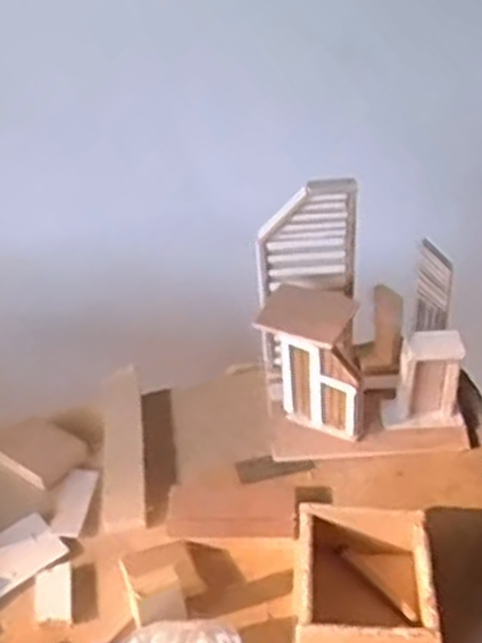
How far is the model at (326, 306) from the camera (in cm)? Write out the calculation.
Edge pixels: (353, 178), (353, 441)
Real size ~ 22.9 cm
Size in pixels = 441 - 178 = 263 px
Focal length ~ 870 px
Depth = focal length * real size / size in pixels = 870 * 22.9 / 263 = 75.8 cm
